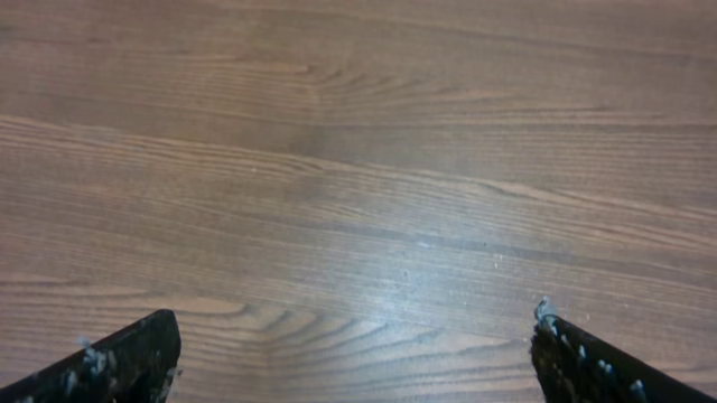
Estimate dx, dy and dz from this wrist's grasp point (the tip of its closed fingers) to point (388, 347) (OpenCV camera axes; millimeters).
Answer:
(27, 101, 240)

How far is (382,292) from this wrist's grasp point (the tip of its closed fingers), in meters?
0.263

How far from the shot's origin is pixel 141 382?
0.082 metres

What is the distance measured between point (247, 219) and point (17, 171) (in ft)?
0.816

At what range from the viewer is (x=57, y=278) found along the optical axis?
0.342 metres

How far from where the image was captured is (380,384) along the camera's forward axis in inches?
12.76

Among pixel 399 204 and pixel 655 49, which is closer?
pixel 399 204

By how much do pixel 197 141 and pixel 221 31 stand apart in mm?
158

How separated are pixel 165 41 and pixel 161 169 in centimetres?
17.6

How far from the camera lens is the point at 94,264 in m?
0.348

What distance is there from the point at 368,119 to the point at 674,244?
357mm

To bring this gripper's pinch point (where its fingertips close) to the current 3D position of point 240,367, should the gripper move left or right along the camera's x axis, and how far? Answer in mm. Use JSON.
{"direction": "left", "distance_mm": 106}

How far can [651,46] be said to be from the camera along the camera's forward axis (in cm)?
47.7

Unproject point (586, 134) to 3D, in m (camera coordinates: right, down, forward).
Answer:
(0.267, -0.080, 0.424)

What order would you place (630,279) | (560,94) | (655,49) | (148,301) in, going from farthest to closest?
(655,49) > (560,94) > (630,279) > (148,301)

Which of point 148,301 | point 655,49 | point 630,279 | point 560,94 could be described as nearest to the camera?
point 148,301

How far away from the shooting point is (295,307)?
1.128 ft

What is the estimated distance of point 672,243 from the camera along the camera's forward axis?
38.2 centimetres

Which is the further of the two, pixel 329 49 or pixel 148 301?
pixel 329 49

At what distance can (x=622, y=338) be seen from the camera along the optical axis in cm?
34.7

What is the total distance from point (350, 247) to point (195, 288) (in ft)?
0.501

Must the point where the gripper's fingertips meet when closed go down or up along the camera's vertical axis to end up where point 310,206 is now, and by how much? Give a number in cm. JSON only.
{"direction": "up", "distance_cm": 2.9}

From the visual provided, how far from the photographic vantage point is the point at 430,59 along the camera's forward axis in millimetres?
453

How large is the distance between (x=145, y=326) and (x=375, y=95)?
38.8cm

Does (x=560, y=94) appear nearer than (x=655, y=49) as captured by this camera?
Yes

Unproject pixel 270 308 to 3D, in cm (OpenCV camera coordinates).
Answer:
(-8.4, 10.0, 34.2)

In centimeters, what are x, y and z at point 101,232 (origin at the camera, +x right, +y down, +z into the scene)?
(-25.7, 3.0, 35.9)
